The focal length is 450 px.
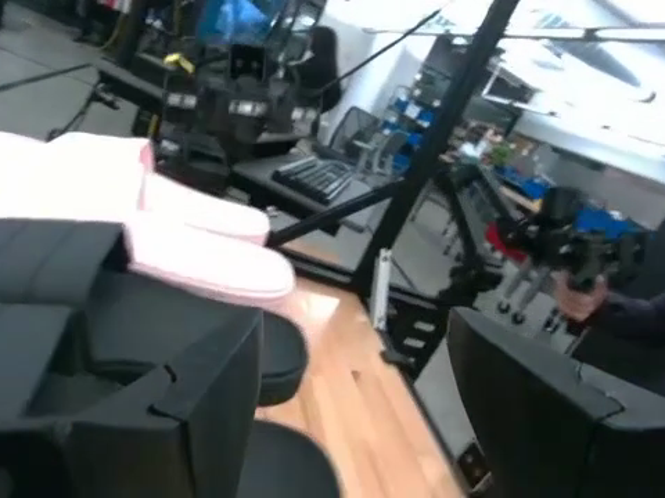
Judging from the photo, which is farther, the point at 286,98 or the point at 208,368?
the point at 286,98

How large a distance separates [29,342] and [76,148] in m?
0.264

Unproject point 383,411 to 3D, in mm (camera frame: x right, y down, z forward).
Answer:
(64, 208, 572)

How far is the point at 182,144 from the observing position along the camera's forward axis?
0.694 meters

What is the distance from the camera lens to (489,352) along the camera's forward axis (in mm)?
87

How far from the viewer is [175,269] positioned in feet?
0.974

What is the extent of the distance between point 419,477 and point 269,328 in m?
0.324

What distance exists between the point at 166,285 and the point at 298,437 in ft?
0.430

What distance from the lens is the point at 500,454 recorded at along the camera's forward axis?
3.32 inches

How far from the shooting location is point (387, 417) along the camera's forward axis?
0.564 m

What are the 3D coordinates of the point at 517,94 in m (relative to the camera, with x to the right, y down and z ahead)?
(1.883, -1.574, 4.607)

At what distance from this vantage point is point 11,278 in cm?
18.1

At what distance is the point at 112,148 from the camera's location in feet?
1.213

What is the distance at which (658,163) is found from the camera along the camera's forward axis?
4.205 meters

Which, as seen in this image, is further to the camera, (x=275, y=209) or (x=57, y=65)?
(x=57, y=65)

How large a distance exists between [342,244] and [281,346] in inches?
31.97
